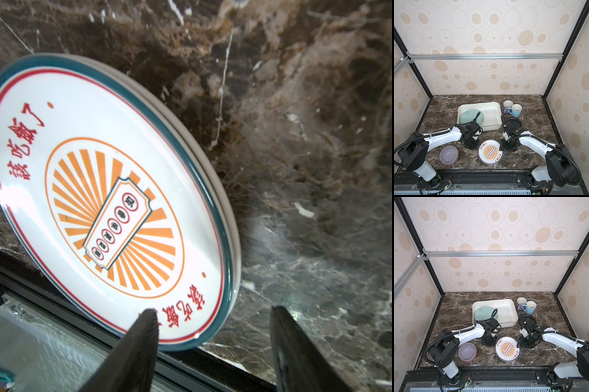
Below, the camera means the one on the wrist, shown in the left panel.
The arm's lateral step to align the jaws with the plate at (111,203) is 6.3 cm left.
The remaining forward travel before the fingers are even with the plate at (111,203) is 5.9 cm.
